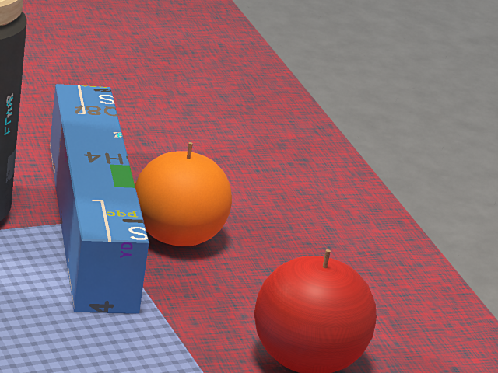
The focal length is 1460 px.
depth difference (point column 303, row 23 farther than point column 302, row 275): 294.0 centimeters.
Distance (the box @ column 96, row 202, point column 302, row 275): 13.3 centimeters.
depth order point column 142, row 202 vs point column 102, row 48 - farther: Point column 102, row 48.
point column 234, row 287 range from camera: 85.9 centimeters.
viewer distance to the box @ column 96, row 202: 82.5 centimeters.
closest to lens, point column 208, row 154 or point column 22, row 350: Point column 22, row 350.
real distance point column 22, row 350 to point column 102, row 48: 42.6 centimeters.
